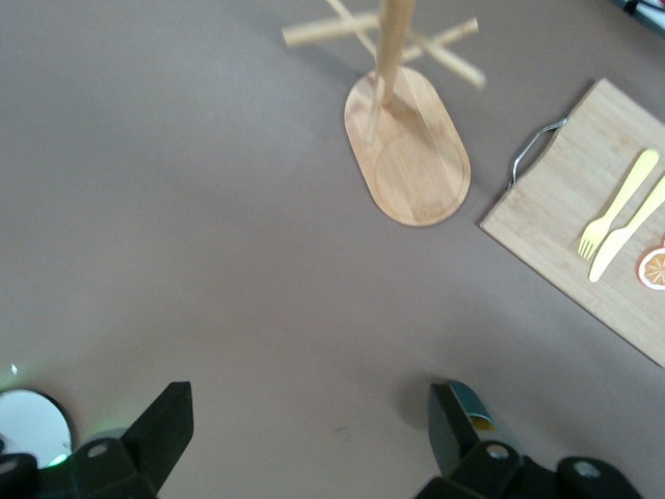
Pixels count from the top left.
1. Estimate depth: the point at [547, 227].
535 millimeters
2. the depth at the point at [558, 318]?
563 millimeters
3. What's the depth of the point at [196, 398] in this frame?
616 millimeters
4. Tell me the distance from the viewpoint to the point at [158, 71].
567 millimeters
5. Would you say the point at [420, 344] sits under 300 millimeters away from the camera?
No
